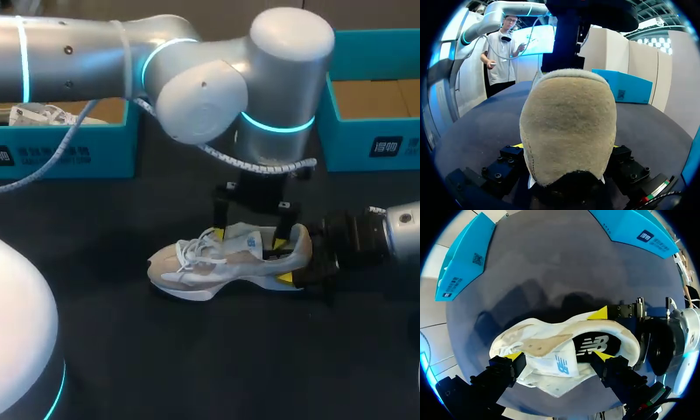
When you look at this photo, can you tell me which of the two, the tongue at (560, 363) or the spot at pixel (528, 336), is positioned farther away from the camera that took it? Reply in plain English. The spot at pixel (528, 336) is farther.
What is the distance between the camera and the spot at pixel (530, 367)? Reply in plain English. Close to 4.6 inches.
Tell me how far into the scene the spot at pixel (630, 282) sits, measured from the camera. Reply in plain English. About 6.8 inches.
